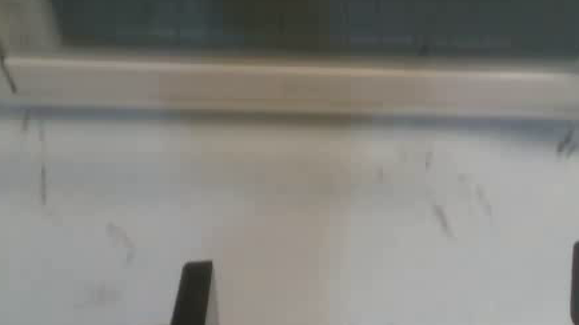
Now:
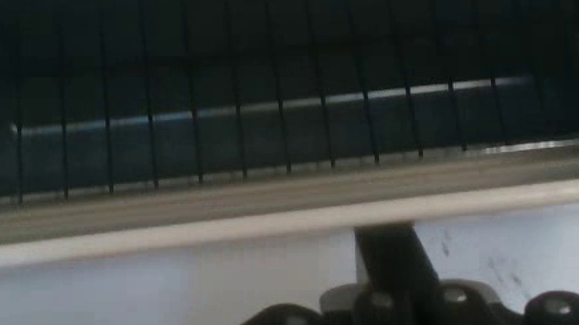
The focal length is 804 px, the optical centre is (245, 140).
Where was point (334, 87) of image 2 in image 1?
[356, 34]
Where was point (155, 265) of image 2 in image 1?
[200, 146]
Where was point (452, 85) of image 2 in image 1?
[450, 45]
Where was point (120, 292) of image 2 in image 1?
[171, 162]
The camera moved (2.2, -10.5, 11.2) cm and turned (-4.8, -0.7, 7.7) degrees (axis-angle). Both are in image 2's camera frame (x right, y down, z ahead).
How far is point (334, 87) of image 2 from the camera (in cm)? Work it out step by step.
In image 1: (356, 34)
Lens distortion: small
With the camera's turn undone = (356, 34) rotated by (4.8, 0.7, -7.7) degrees = (348, -50)
Shift in y = -50 - 87 = -137 px
Pixels from centre = -50 - 140 = -190 px
Depth = (focal length * move down - pixels from centre * move ahead) / shift = (804 * (-10.5) - (-190) * 11.2) / (-137) = (-8442 - (-2128)) / (-137) = -6314 / (-137) = 46.1 cm
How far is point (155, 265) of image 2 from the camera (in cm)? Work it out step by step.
In image 1: (200, 146)
Lens distortion: small
With the camera's turn undone = (200, 146) rotated by (4.8, 0.7, -7.7) degrees = (206, 84)
Shift in y = 84 - 265 = -181 px
Pixels from centre = 84 - 140 = -56 px
Depth = (focal length * move down - pixels from centre * move ahead) / shift = (804 * (-10.5) - (-56) * 11.2) / (-181) = (-8442 - (-627.2)) / (-181) = -7814.8 / (-181) = 43.2 cm
